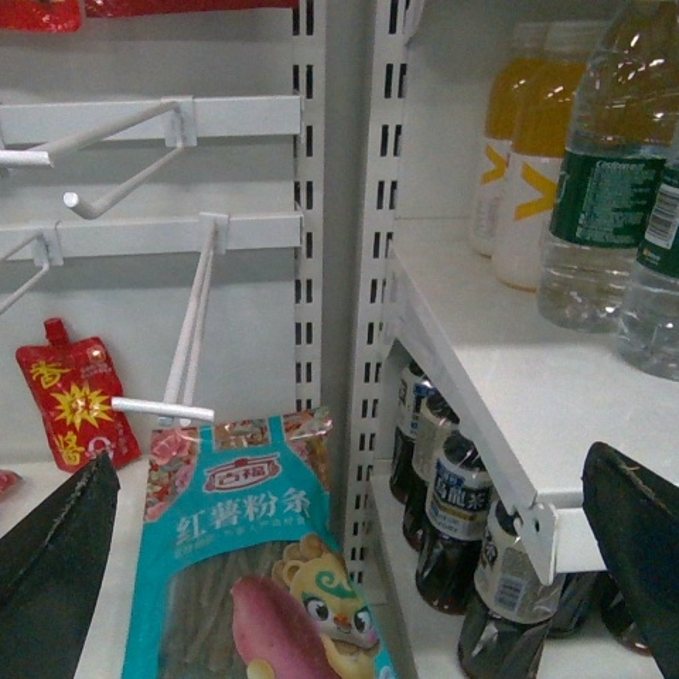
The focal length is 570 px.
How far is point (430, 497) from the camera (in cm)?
48.6
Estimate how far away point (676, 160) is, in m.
0.294
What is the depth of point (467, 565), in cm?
49.2
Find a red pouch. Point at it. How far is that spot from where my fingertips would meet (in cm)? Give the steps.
Where the fingertips would meet: pixel (347, 480), depth ≈ 10.0 cm
Red pouch: pixel (71, 375), depth ≈ 57.5 cm
Ahead = object depth - fingertip depth = 57.5 - 10.0 = 47.5 cm
Right of the fingertips ≈ -24.0 cm
Down from the fingertips ≈ 0.0 cm
Total distance = sqrt(ahead^2 + right^2 + down^2) = sqrt(47.5^2 + (-24.0)^2 + 0.0^2) = 53.2 cm
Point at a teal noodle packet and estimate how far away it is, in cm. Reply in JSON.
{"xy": [246, 593], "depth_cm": 42.7}
